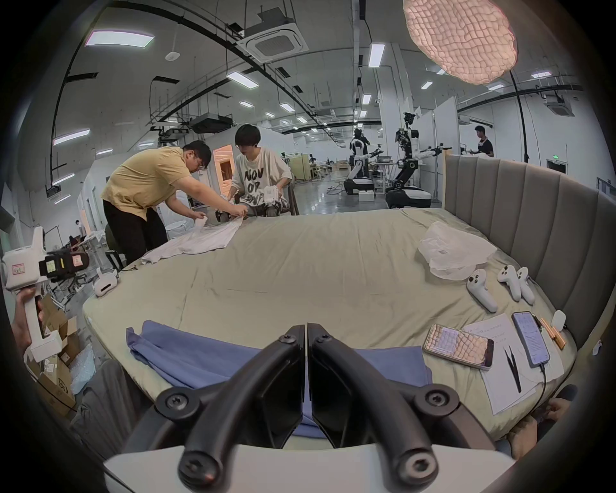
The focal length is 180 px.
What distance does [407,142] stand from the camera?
2.044 m

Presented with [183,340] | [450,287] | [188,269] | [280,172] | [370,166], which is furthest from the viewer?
[370,166]

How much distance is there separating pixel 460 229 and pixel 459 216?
202 mm

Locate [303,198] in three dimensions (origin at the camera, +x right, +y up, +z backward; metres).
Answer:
(-0.136, 1.245, -4.549)

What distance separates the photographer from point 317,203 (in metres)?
3.800

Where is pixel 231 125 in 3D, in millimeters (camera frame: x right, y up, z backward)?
(-3110, 4956, -5927)

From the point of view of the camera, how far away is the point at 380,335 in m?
0.315

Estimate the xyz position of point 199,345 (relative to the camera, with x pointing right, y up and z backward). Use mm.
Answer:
(-227, -206, -301)

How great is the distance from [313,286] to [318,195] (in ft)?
14.263

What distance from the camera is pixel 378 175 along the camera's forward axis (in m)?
3.978

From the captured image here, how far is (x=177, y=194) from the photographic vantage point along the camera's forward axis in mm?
2337

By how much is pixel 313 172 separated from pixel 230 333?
7.224m

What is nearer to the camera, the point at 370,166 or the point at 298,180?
the point at 370,166

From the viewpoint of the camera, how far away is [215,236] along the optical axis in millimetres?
1014

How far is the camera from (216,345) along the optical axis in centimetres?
30.6

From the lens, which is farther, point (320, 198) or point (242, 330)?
point (320, 198)

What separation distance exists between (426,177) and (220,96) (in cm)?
760.1

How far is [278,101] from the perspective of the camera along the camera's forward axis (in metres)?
5.746

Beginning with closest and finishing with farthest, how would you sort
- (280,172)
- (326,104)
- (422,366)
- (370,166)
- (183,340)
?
(422,366)
(183,340)
(280,172)
(370,166)
(326,104)

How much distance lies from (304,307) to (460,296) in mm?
401

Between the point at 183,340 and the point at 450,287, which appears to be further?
the point at 450,287

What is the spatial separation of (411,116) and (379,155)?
1.924 meters

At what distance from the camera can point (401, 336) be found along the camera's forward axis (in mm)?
302
